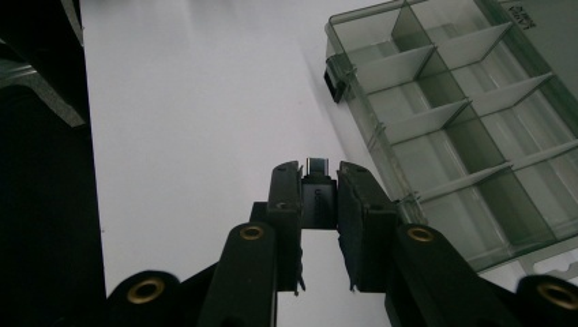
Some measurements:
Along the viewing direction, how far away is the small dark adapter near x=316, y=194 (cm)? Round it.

I'd say 10 cm.

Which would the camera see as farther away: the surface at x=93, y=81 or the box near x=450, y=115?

That's the surface at x=93, y=81.

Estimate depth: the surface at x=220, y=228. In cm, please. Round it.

I'd say 21 cm.

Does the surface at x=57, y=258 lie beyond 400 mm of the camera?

No

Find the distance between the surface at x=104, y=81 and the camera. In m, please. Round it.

Estimated at 0.26 m.

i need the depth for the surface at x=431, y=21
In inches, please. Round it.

About 10 in.

